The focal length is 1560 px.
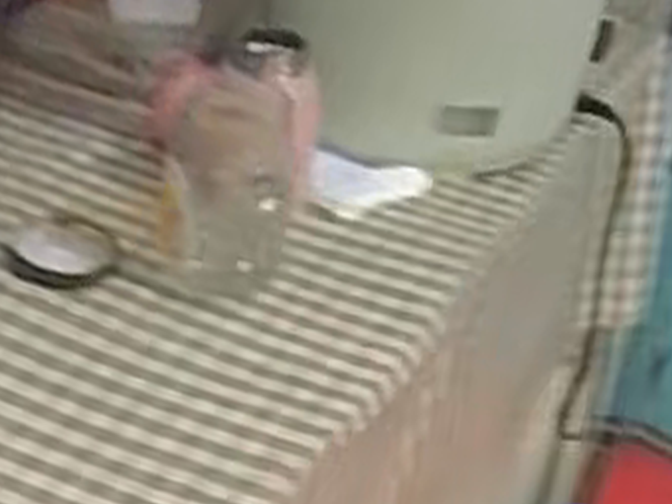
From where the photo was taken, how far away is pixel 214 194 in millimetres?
1001

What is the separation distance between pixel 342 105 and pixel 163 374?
30.4 centimetres

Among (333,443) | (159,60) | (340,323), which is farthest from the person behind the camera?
(159,60)

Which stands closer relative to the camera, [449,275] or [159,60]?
[449,275]

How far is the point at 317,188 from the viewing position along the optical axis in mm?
1181

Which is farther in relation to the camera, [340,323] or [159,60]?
[159,60]

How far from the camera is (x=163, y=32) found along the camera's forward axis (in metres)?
1.172

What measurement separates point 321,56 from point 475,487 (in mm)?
381

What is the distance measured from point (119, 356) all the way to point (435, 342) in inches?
8.18

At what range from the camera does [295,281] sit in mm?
998

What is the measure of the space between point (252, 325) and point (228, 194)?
3.34 inches

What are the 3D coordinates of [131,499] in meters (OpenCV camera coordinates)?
(-0.109, 0.134, 0.835)

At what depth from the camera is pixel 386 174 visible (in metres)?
1.153

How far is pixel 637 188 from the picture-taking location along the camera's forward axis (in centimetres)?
146.1

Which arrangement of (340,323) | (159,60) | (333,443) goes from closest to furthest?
(333,443), (340,323), (159,60)

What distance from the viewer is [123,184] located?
1.128m

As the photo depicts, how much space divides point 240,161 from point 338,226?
0.382ft

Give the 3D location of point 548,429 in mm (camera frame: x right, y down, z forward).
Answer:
(192, 164, 1480)

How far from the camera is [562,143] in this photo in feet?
4.023

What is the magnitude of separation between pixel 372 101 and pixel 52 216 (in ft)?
0.800

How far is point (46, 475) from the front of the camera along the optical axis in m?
0.847

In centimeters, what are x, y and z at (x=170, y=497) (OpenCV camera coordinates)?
(-8.8, 13.2, 83.8)

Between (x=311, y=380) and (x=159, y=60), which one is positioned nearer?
(x=311, y=380)
